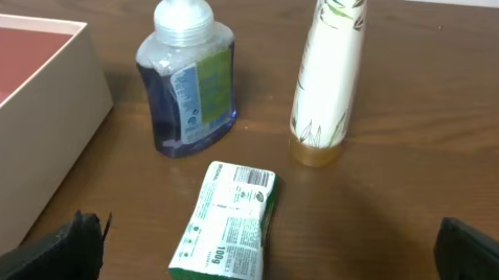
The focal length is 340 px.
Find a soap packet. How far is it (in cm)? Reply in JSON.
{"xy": [214, 266], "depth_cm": 19.9}
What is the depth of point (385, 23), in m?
0.504
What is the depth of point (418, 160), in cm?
30.8
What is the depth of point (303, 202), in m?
0.271
